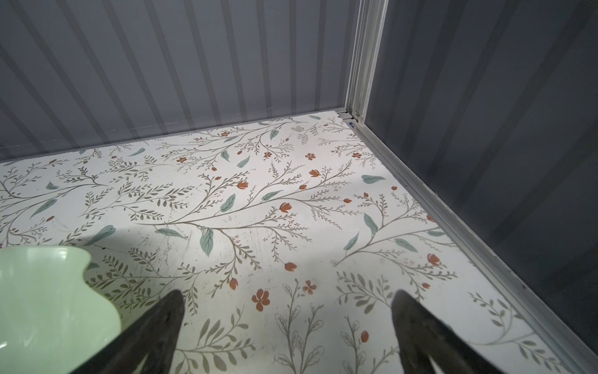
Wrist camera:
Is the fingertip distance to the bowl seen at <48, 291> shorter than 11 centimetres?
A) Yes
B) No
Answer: B
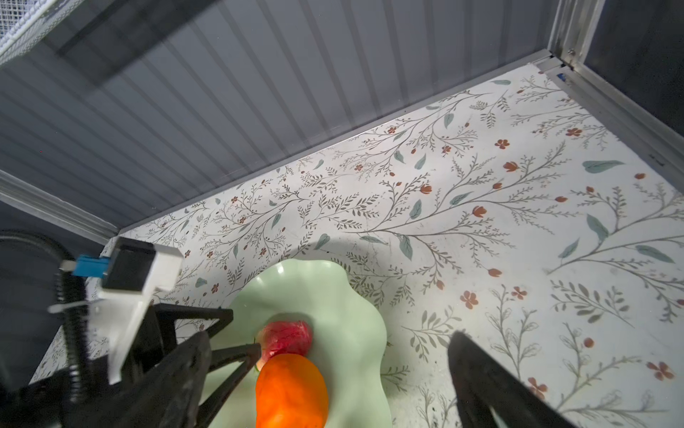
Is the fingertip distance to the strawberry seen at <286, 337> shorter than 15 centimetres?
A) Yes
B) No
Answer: B
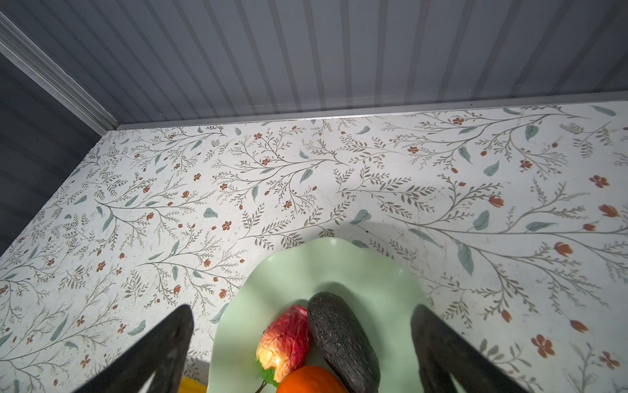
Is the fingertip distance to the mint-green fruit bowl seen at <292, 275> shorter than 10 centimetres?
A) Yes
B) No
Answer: B
